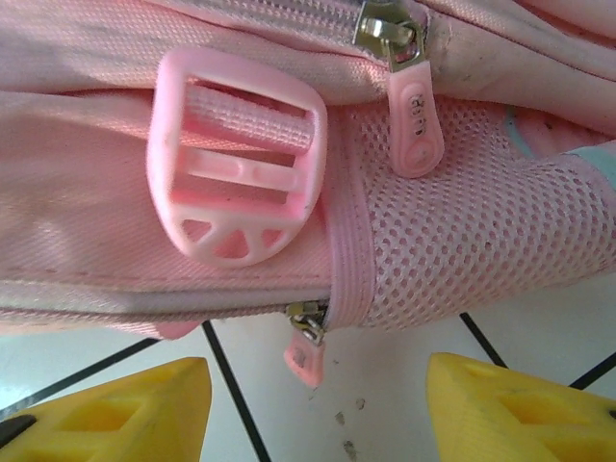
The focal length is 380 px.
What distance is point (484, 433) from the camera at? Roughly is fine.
0.06 m, roughly.
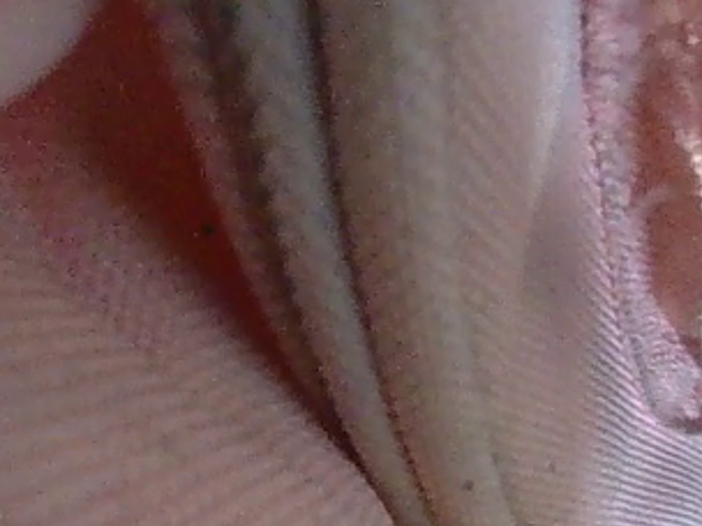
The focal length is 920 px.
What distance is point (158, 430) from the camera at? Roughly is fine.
0.07 m, roughly.
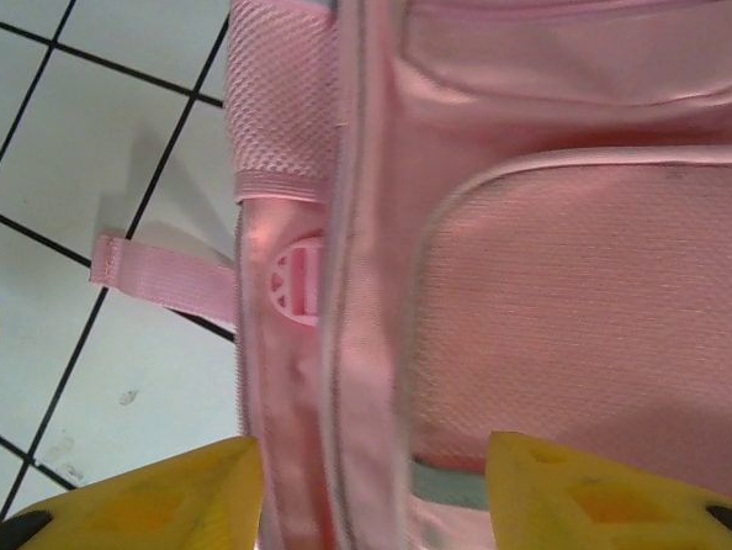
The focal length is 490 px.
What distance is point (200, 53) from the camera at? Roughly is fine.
0.25 m, roughly.
